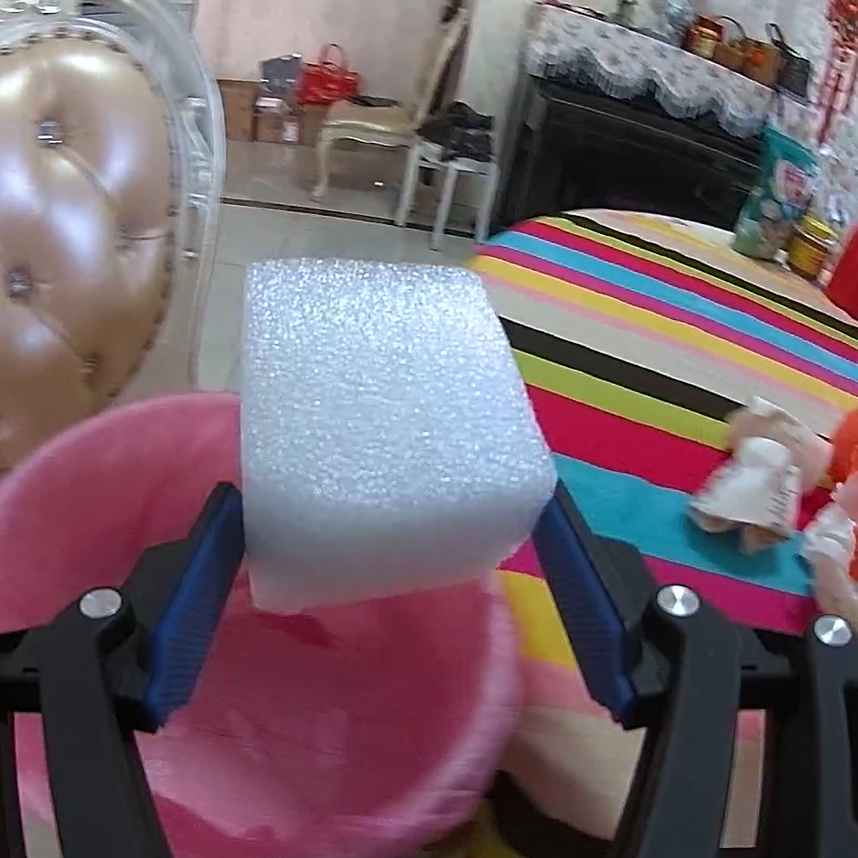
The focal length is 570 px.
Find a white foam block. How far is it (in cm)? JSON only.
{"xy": [394, 458], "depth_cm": 10.3}
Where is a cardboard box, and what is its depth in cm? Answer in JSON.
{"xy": [237, 94], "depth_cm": 355.8}
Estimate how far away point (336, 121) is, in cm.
264.3
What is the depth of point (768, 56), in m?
2.043
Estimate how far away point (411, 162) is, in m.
2.557
